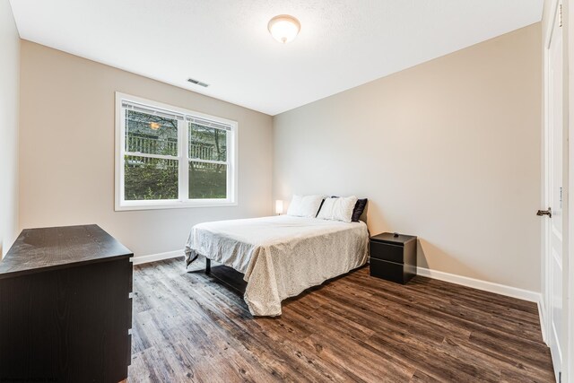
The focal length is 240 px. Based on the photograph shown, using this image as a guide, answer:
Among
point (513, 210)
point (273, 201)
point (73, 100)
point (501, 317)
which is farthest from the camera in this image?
point (273, 201)

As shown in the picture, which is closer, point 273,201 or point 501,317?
point 501,317

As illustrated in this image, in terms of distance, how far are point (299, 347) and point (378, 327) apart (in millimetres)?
683

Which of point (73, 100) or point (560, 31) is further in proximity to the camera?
point (73, 100)

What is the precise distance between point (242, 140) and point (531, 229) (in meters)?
4.21

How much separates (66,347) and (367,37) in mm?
3306

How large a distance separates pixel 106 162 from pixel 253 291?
8.70ft

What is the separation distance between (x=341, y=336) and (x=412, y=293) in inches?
46.3

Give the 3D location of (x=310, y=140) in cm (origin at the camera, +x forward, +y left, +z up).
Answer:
(448, -43, 94)

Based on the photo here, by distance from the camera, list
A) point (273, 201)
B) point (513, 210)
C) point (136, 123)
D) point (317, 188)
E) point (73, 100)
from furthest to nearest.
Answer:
point (273, 201), point (317, 188), point (136, 123), point (73, 100), point (513, 210)

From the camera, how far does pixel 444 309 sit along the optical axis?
224 cm

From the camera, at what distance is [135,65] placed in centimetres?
320

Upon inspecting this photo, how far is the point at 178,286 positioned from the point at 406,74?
151 inches

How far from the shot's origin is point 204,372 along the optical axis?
1.46 m

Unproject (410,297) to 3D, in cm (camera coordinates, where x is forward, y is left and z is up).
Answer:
(248, -125, -107)

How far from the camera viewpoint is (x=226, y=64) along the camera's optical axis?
312cm

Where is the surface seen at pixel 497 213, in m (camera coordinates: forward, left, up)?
(2.56, -2.20, -0.23)

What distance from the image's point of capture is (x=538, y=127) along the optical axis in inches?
91.2

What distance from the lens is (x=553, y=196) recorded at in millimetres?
1584

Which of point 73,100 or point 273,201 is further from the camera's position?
point 273,201

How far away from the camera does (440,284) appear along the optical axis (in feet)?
9.17

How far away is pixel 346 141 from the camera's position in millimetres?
3924

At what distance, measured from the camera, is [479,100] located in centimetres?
267
